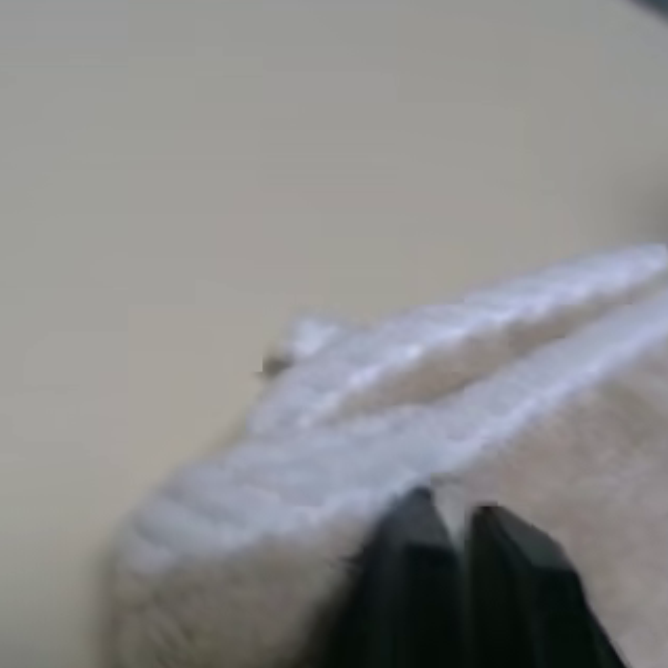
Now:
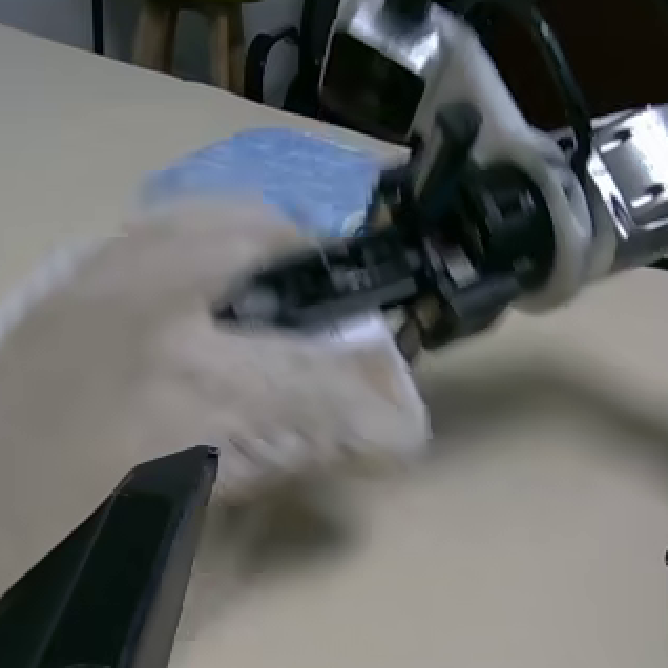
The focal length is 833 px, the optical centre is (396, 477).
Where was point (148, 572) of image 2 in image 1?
on the gripper
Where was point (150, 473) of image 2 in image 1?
on the gripper
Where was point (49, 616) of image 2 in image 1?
on the gripper
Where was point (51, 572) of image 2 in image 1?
on the gripper
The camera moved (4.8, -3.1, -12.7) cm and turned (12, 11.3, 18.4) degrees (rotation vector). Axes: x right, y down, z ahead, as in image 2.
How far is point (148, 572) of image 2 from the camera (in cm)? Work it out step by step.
Same point in image 1: it moves with the camera, so can't triangulate
Depth by eye ≈ 8.9 cm
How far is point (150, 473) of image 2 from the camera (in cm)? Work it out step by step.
Same point in image 1: it moves with the camera, so can't triangulate
Depth by eye ≈ 10.9 cm
